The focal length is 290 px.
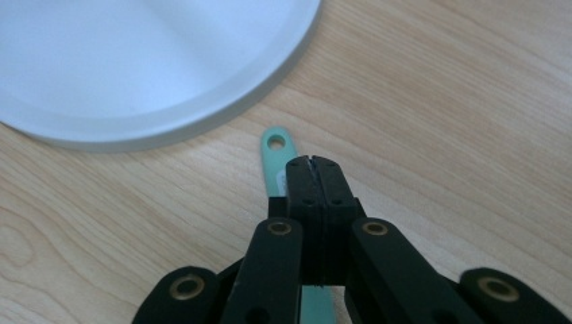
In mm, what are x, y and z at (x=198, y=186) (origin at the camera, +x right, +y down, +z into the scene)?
(-40, 12, 135)

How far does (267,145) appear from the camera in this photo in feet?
0.447

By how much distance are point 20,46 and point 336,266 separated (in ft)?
0.614

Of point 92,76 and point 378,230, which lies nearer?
point 378,230

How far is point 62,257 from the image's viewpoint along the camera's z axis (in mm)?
126

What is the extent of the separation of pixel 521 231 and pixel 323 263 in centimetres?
10.2

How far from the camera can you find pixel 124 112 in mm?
137

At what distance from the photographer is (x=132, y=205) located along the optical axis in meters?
0.133

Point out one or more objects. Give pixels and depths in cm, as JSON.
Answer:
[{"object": "thin teal handle", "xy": [275, 150], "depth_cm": 13.6}]

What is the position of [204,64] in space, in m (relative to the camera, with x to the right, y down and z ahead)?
(-0.040, -0.048, 0.144)

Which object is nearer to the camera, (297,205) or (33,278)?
(297,205)

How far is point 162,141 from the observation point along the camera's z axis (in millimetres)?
137

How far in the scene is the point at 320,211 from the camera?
0.258 feet

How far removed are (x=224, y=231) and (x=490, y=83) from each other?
0.149 meters

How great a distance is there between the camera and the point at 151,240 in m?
0.128

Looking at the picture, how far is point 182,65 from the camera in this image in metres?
0.144

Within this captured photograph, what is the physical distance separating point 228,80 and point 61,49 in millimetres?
90

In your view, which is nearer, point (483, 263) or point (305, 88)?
point (483, 263)
